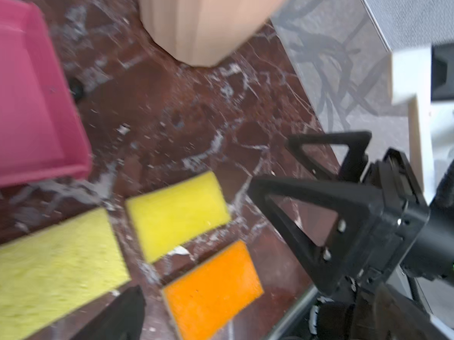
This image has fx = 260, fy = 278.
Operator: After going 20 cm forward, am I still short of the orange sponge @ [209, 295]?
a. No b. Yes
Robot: a
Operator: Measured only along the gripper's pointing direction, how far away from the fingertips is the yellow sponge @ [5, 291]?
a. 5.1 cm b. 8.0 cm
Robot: b
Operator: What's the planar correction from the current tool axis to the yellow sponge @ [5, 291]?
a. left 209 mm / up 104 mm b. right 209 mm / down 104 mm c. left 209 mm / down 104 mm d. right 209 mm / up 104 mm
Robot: c
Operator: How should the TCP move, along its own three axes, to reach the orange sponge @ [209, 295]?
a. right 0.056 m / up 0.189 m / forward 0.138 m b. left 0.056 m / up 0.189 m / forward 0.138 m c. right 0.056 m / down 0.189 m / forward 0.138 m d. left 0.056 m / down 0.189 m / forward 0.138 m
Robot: d
